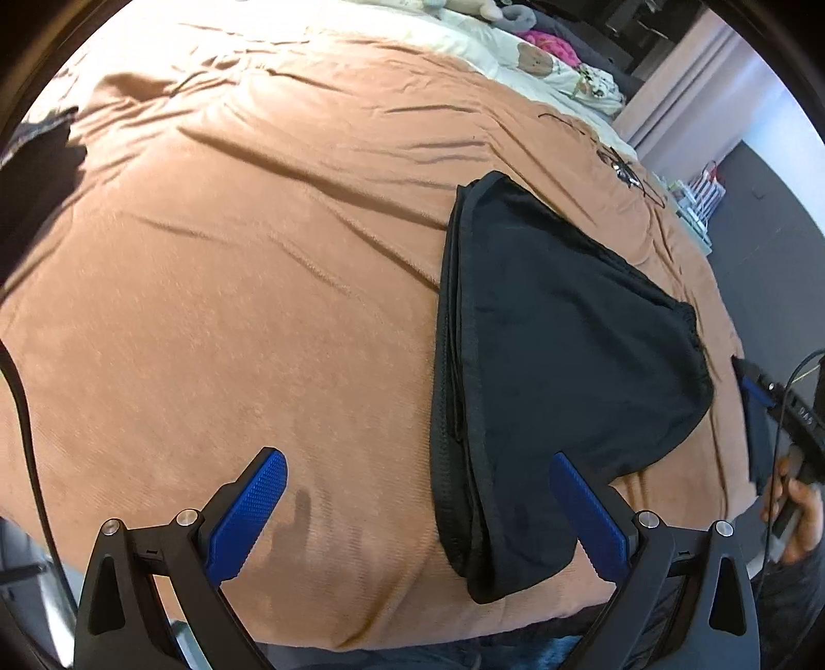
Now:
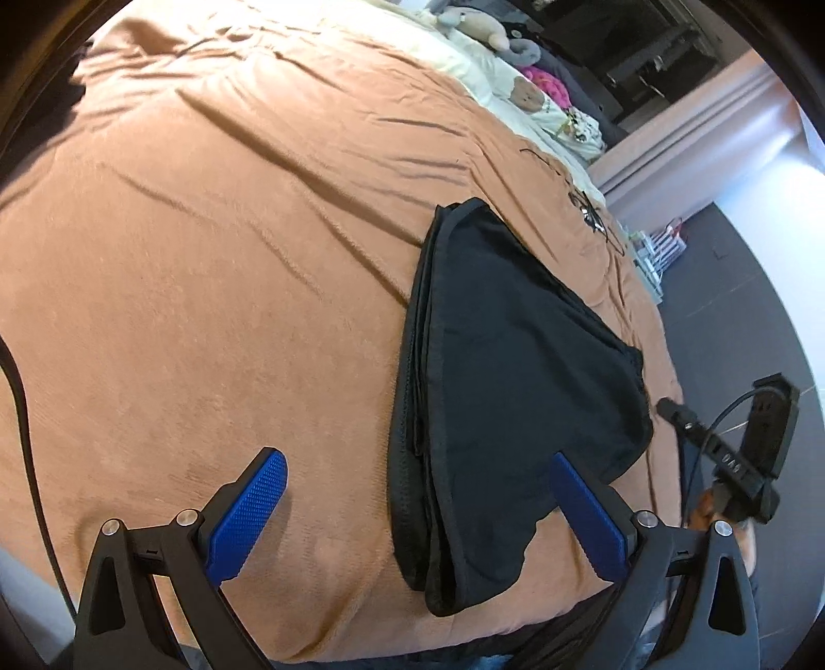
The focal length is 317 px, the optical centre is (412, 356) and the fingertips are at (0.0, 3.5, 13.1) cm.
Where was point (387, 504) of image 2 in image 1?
[431, 492]
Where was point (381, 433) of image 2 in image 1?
[421, 420]
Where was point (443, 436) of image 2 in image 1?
[480, 419]
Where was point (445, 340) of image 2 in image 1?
[478, 319]
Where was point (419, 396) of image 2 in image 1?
[457, 379]
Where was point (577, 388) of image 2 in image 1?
[627, 351]
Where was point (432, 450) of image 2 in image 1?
[470, 434]
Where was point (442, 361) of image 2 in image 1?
[476, 341]
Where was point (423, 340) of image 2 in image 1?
[456, 322]
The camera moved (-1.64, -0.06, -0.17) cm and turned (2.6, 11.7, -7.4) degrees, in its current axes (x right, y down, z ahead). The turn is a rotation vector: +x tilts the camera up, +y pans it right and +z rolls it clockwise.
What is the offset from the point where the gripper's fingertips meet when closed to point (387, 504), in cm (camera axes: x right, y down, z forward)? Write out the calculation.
In image 1: (431, 492)
Lens distortion: small
With the camera's turn undone = (431, 492) rotated by (-2.6, -11.7, 7.4) degrees = (346, 509)
Shift in x = 346 - 387 = -41 px
Pixels from centre = 346 - 412 = -66 px
Depth = (focal length * move right - pixels from centre * move ahead) / shift = (317 * (-1.64) - (-66) * (-0.17)) / (-41) = (-519.88 - 11.22) / (-41) = -531.1 / (-41) = 13.0 cm
Right of the camera: about -1.1 cm
Down from the camera: about 6.6 cm
From the fingertips = (right, down, depth) - fingertips = (-1.1, 6.6, 13.0) - (0.0, 3.5, 13.1) = (-1.1, 3.1, -0.1) cm
Between the fingers? no
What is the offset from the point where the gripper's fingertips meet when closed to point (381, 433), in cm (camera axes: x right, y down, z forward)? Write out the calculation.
In image 1: (421, 420)
Lens distortion: small
With the camera's turn undone = (421, 420) rotated by (-2.6, -11.7, 7.4) degrees = (346, 433)
Shift in x = 346 - 381 = -35 px
Pixels from centre = 346 - 412 = -66 px
Depth = (focal length * move right - pixels from centre * move ahead) / shift = (317 * (-1.64) - (-66) * (-0.17)) / (-35) = (-519.88 - 11.22) / (-35) = -531.1 / (-35) = 15.2 cm
Right of the camera = (x - centre x) * depth / focal length = (381 - 412) * 15.2 / 317 = -1.5 cm
Down from the camera = (y - centre y) * depth / focal length = (433 - 356) * 15.2 / 317 = 3.7 cm
From the fingertips = (right, down, depth) - fingertips = (-1.5, 3.7, 15.2) - (0.0, 3.5, 13.1) = (-1.5, 0.2, 2.1) cm
Between the fingers? no
